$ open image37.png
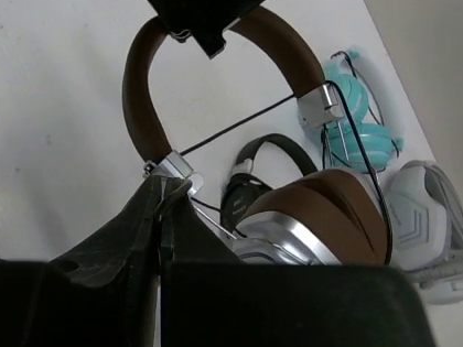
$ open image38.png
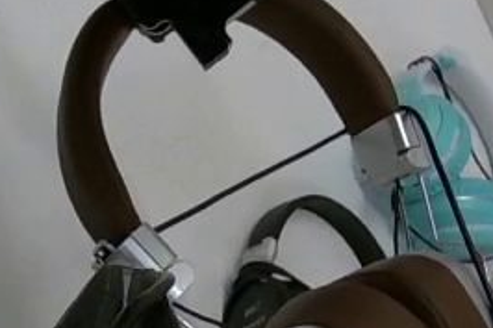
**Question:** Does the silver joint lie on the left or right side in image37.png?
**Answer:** right

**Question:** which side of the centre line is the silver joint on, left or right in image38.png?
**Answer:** right

